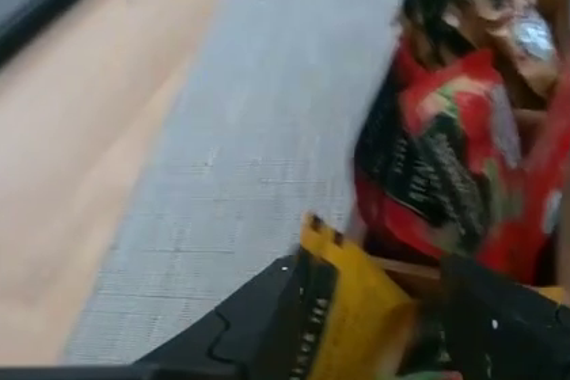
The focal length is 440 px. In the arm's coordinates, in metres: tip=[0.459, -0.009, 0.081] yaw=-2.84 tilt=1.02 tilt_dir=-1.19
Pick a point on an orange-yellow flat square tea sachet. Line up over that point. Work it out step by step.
Orange-yellow flat square tea sachet: pixel (342, 334)
Going straight down, the gripper lands at: (369, 297)
Error right in the image ≈ -0.008 m
Error up in the image ≈ -0.010 m
Image right, in the arm's axes = (cos(yaw), sin(yaw)) = (cos(-2.84), sin(-2.84)) = (-0.955, -0.297)
Image up, in the arm's axes = (-sin(yaw), cos(yaw)) = (0.297, -0.955)
Move = error right × image right + error up × image up = -0.008 × (-0.955, -0.297) + (-0.010) × (0.297, -0.955) = (0.005, 0.012) m
Target = tip + move = (0.459, -0.009) + (0.005, 0.012) = (0.464, 0.003) m
Distance to move = √(0.005² + 0.012²) = 0.013 m
Lined up before moving (within 0.02 m)? 0.013 < 0.02, so yes
